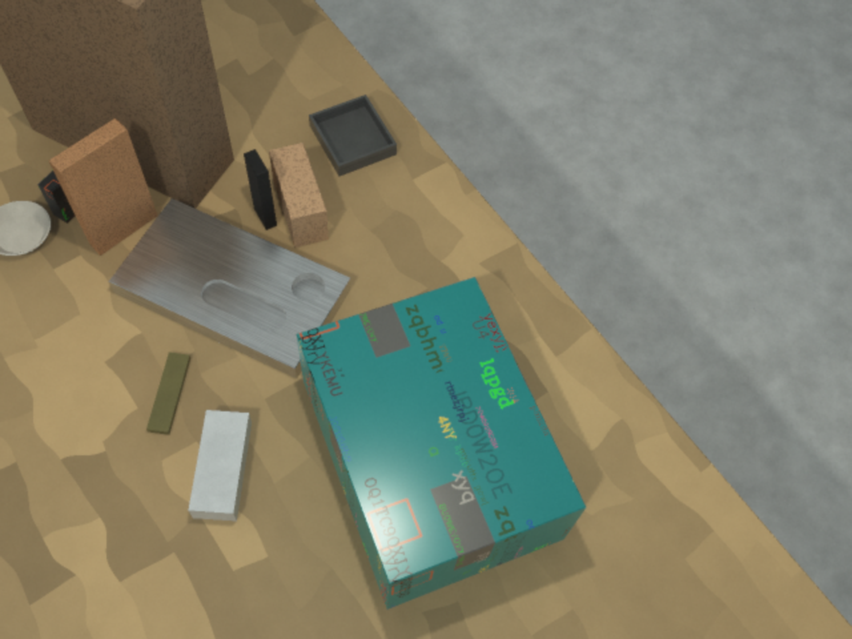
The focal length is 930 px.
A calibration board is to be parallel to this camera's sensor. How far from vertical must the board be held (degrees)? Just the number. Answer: 62
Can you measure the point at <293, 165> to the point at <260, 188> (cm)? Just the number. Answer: 4.8
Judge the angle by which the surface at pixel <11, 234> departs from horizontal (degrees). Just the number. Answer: 0
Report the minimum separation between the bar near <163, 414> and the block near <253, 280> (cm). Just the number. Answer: 2.3
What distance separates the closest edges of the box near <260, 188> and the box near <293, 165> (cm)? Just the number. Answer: 0.9
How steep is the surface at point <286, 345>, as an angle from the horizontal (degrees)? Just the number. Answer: 0
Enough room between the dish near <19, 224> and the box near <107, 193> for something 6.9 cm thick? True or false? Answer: false
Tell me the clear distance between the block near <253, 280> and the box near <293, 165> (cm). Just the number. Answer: 1.4
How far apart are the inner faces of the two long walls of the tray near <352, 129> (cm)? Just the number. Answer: 5.5
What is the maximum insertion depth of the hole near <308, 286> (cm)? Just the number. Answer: 1.0
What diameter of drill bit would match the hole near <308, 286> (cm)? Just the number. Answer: 2.8
